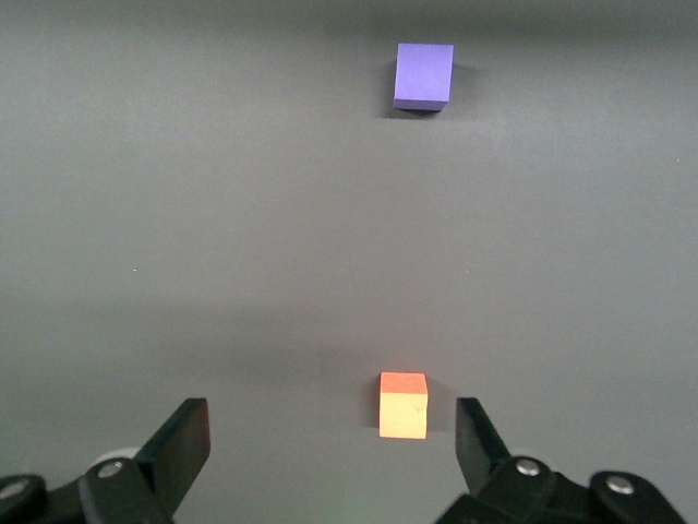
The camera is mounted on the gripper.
Roughly how far is the orange block at (402, 405) from the purple block at (423, 75) in the actual scene in cm?
Just about 40.0 centimeters.
Point (153, 444) and the purple block at (423, 75): which one is nearer to the camera?
Point (153, 444), I think.
Depth of the orange block at (402, 405) from the viewer in cm?
Looks like 54.2 centimeters.
Quick one: depth of point (393, 251) in cm?
Somewhere near 56.6 centimeters.
Which one is closer up, point (88, 237) or point (660, 126)?
Point (660, 126), by the look of it.
camera to point (127, 345) distance pls
Give it in cm.
Roughly 61.9 centimeters.
